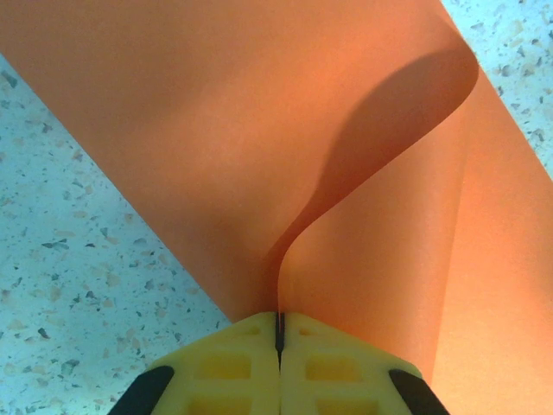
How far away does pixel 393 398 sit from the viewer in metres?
0.054

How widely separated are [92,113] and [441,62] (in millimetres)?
91

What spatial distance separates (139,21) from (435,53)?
0.247 feet

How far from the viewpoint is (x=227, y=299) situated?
9.3 centimetres

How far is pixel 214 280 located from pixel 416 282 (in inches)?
2.14

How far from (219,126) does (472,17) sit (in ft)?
0.234

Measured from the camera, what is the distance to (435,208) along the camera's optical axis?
0.287 feet

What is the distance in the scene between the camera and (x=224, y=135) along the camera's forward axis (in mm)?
87

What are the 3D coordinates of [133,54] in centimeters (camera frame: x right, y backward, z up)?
(-3.6, -8.3, 3.8)

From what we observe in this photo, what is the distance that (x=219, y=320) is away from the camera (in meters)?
0.095

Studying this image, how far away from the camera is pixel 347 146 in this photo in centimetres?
8.9

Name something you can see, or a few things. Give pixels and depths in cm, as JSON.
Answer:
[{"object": "paper", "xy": [217, 130], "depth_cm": 8.7}]

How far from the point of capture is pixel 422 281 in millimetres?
90

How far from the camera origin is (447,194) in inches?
3.49

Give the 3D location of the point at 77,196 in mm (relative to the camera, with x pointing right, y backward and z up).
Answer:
(-53, -89, 3)
